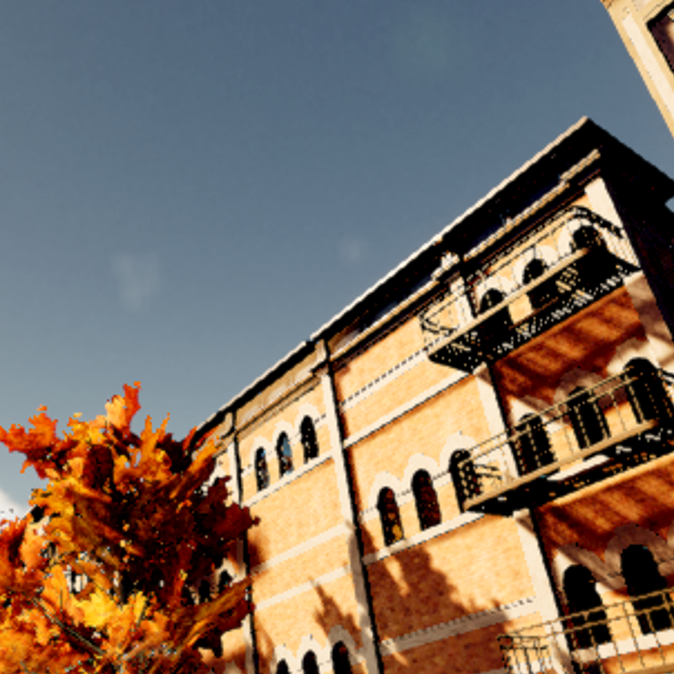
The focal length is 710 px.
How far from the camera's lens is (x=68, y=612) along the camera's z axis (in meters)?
13.1

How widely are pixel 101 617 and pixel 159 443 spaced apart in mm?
3710

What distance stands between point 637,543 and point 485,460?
9.63ft

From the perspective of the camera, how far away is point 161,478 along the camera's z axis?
13.3m

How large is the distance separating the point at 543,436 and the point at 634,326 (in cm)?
227

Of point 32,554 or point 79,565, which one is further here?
point 32,554

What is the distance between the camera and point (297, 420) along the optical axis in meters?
16.8

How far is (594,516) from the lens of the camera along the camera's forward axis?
10.6m

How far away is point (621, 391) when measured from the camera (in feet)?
35.2

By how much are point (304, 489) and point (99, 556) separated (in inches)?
191

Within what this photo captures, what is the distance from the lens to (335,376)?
16.1m

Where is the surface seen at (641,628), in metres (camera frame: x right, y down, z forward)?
(4.13, 4.00, 9.70)

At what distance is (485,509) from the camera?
435 inches

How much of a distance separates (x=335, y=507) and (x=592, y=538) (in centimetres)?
592

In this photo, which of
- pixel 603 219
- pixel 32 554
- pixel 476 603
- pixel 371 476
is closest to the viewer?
pixel 603 219

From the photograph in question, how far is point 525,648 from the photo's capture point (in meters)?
10.1

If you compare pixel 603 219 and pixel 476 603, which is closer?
pixel 603 219

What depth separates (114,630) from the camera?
10.6 meters

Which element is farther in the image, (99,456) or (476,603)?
(99,456)

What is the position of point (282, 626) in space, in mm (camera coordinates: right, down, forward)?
(-1233, 6436, 15448)

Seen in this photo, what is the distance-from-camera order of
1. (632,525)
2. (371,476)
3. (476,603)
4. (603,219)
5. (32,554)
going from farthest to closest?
(32,554)
(371,476)
(476,603)
(603,219)
(632,525)

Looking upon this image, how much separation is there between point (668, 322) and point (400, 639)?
7123mm

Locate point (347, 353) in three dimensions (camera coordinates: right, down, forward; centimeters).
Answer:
(19, 43, 1582)
